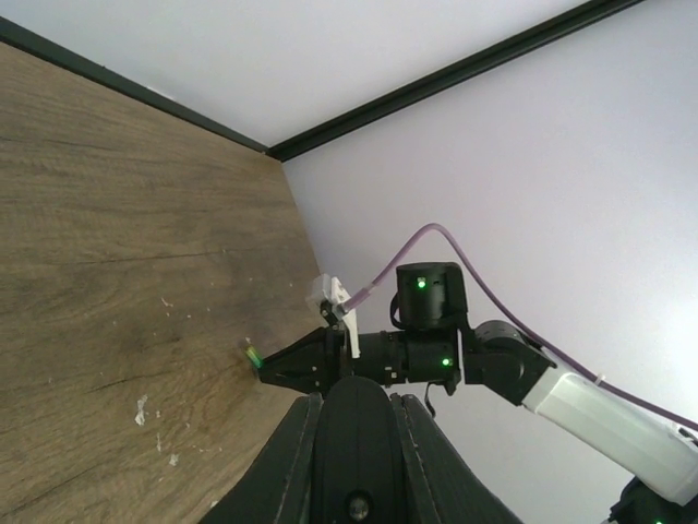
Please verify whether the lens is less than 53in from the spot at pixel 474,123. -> Yes.
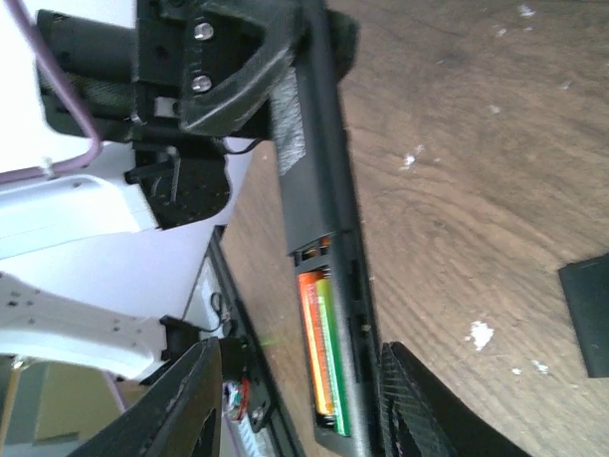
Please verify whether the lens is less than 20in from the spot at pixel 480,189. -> Yes.
